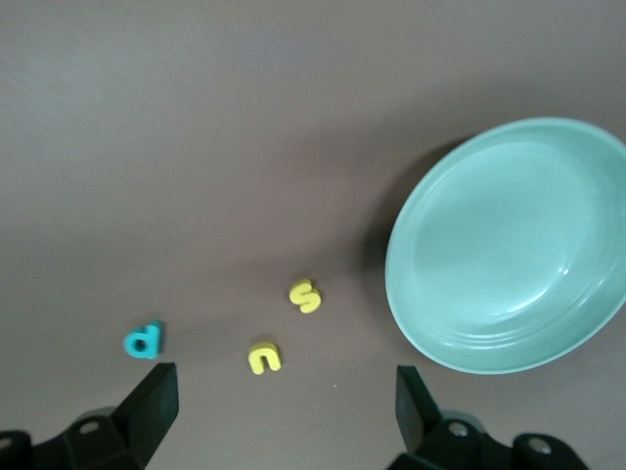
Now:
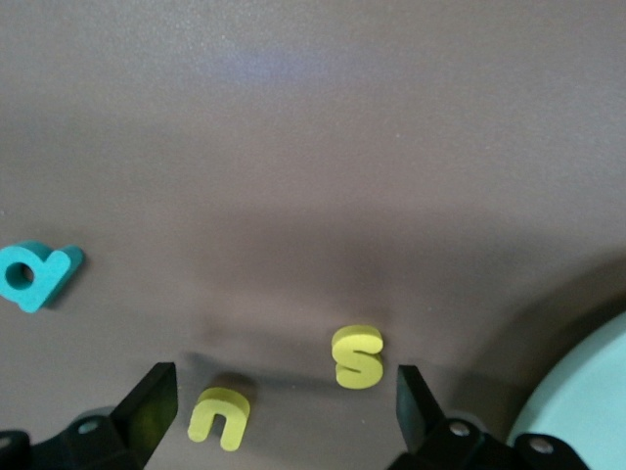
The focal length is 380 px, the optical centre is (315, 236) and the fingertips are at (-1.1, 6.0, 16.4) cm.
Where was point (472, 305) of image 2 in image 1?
[341, 244]
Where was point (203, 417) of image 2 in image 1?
[255, 360]
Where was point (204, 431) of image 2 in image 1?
[260, 367]
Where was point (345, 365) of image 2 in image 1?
[301, 302]
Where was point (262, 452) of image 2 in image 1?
[292, 363]
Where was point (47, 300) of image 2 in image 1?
[157, 350]
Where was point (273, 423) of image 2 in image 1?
[289, 347]
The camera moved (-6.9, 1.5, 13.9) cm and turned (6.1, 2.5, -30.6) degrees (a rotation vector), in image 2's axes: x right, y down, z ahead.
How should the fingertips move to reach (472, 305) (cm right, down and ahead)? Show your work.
Match in image 1: (341, 244)
Lens distortion: small
With the camera's turn undone = (341, 244) rotated by (-6.1, -2.5, 30.6) degrees = (307, 291)
Shift in x = 307 - 472 = -165 px
Pixels from centre = 307 - 315 = -8 px
Depth = (focal length * move right - pixels from centre * move ahead) / shift = (380 * (-6.9) - (-8) * 13.9) / (-165) = (-2622 - (-111.2)) / (-165) = -2510.8 / (-165) = 15.2 cm
Right of the camera = (x - centre x) * depth / focal length = (472 - 315) * 15.2 / 380 = 6.3 cm
Down from the camera = (y - centre y) * depth / focal length = (305 - 236) * 15.2 / 380 = 2.8 cm
Offset = (right, down, depth) - fingertips = (6.3, 2.8, 15.2) - (-1.1, 6.0, 16.4) = (7.4, -3.2, -1.2) cm
Is that point where the fingertips would close? no
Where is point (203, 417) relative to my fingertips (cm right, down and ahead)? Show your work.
Match in image 1: (255, 360)
Lens distortion: small
With the camera's turn undone = (255, 360) rotated by (-6.1, -2.5, 30.6) degrees = (168, 351)
Shift in y = 351 - 417 = -66 px
Pixels from centre = 351 - 236 = 115 px
Depth = (focal length * move down - pixels from centre * move ahead) / shift = (380 * 1.5 - 115 * 13.9) / (-66) = (570 - 1598.5) / (-66) = -1028.5 / (-66) = 15.6 cm
Right of the camera = (x - centre x) * depth / focal length = (203 - 315) * 15.6 / 380 = -4.6 cm
Down from the camera = (y - centre y) * depth / focal length = (417 - 236) * 15.6 / 380 = 7.4 cm
Offset = (right, down, depth) - fingertips = (-4.6, 7.4, 15.6) - (-1.1, 6.0, 16.4) = (-3.5, 1.4, -0.8) cm
Is that point where the fingertips would close? maybe
